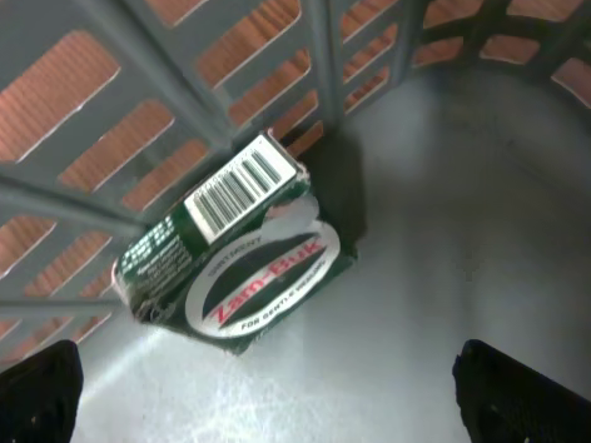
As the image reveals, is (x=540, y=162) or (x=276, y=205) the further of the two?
(x=540, y=162)

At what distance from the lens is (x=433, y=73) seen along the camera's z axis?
0.531 ft

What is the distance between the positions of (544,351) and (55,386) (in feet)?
0.53

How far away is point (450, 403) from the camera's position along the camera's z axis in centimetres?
15.9

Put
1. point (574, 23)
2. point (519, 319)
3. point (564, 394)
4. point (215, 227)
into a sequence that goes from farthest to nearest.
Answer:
point (519, 319) > point (574, 23) > point (215, 227) > point (564, 394)

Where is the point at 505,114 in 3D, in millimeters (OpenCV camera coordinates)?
(81, -42, 163)

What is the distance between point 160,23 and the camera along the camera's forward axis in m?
0.06

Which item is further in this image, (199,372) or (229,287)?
(199,372)

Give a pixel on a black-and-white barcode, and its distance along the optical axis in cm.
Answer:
(236,190), 10.9 cm

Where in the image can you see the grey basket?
(113, 71)

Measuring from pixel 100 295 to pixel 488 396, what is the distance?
114 millimetres

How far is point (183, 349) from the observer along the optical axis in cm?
16.9

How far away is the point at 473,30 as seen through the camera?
139mm

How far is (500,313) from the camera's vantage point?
161 millimetres

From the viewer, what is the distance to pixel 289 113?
0.388 ft

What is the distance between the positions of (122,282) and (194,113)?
0.06m

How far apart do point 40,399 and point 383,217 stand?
131 mm

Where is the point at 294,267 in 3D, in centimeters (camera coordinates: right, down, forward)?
(-0.1, 1.5, 13.5)

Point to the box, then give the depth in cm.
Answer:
[237,267], 11.8 cm

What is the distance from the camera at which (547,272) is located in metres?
0.16
